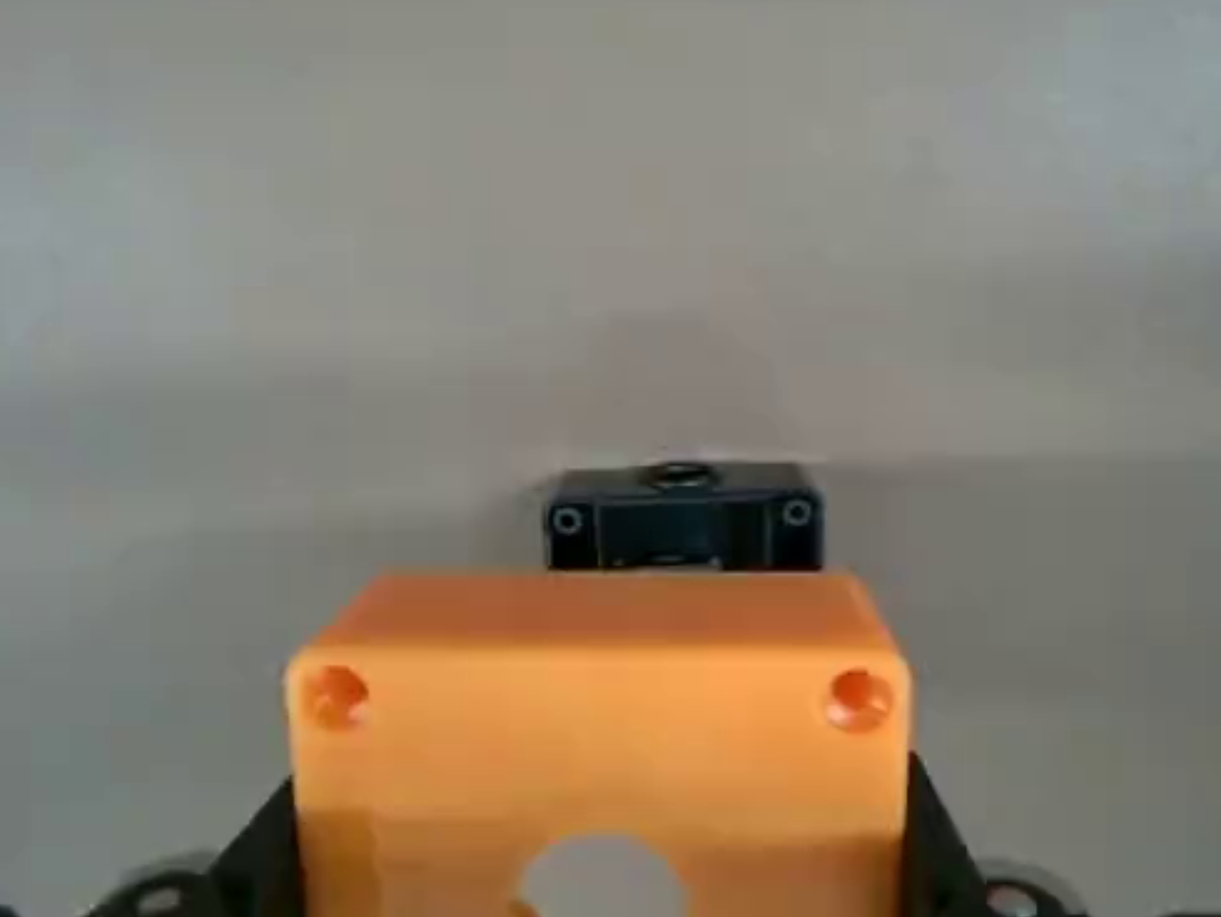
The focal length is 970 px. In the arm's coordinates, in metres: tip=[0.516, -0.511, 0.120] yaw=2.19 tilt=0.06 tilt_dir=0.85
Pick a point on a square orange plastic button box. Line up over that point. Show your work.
Square orange plastic button box: at (599, 791)
Going straight down, the gripper lands at: (643, 558)
Error right in the picture ≈ -0.001 m
Error up in the picture ≈ 0.018 m (as if seen from straight overhead; perspective puts the point's pixel below the landing spot)
Picture right, in the arm's axes = (cos(yaw), sin(yaw)) = (cos(2.19), sin(2.19)) = (-0.580, 0.814)
Picture up, in the arm's axes = (-sin(yaw), cos(yaw)) = (-0.814, -0.580)
Move = error right × picture right + error up × picture up = -0.001 × (-0.580, 0.814) + 0.018 × (-0.814, -0.580) = (-0.014, -0.011) m
Target = tip + move = (0.516, -0.511) + (-0.014, -0.011) = (0.502, -0.522) m
Length of the move = √((-0.014)² + (-0.011)²) = 0.018 m
Lined up to begin with (within 0.02 m)? 0.018 < 0.02, so yes
